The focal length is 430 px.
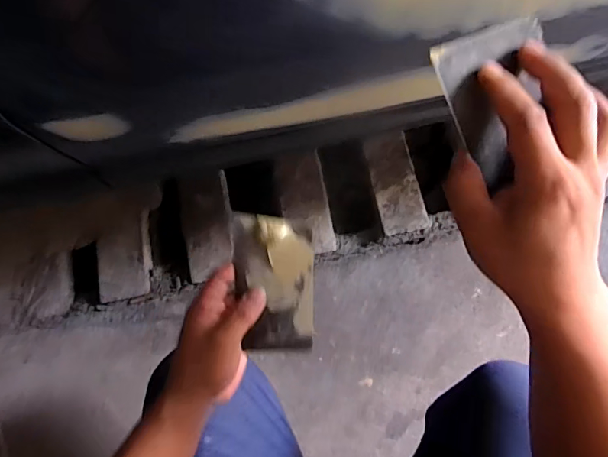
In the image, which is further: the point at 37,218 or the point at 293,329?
the point at 37,218

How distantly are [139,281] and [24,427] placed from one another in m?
0.333

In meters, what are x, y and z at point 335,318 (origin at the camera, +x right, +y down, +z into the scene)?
(0.063, 0.175, 0.853)

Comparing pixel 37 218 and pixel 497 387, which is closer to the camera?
pixel 497 387

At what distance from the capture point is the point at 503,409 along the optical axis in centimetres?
44.2

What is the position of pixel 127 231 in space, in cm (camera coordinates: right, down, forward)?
(-36.0, 0.5, 89.3)

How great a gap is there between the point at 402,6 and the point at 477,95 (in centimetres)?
9.3

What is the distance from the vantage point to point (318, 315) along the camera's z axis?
0.858m

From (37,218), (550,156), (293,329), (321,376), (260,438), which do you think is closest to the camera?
(550,156)

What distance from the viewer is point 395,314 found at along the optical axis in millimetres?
847

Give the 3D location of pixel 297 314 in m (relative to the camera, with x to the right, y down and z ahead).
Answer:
(-0.006, 0.082, 0.415)

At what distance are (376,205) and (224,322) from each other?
0.602m

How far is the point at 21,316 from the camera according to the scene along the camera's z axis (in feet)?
2.938

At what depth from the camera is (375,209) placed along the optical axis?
93.3cm

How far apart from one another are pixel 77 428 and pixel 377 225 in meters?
0.713

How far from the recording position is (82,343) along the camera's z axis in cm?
86.3

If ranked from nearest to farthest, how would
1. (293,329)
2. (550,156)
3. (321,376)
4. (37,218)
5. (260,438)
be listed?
(550,156) < (293,329) < (260,438) < (321,376) < (37,218)

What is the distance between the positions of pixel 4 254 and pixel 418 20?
105.2 centimetres

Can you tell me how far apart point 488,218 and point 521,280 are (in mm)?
41

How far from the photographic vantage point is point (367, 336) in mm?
839

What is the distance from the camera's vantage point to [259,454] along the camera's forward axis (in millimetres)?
500

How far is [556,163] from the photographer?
0.738 ft

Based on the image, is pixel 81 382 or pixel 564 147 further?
pixel 81 382
